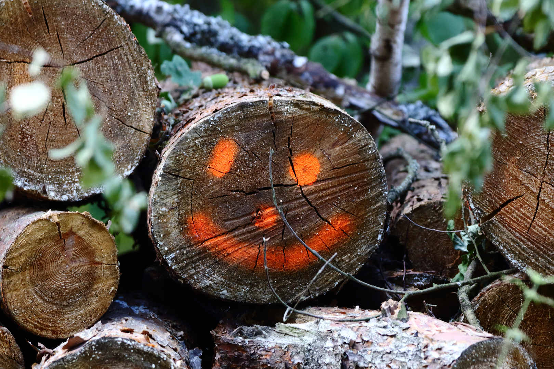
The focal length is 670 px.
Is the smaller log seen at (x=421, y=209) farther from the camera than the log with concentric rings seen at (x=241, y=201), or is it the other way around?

smaller log

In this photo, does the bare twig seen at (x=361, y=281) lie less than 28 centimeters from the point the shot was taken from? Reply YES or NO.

NO.

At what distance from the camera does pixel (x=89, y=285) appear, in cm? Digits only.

61.3

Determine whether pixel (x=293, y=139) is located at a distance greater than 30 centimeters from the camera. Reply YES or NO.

YES.

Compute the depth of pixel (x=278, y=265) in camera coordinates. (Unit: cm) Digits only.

64.0

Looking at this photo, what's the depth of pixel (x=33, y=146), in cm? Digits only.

62.4

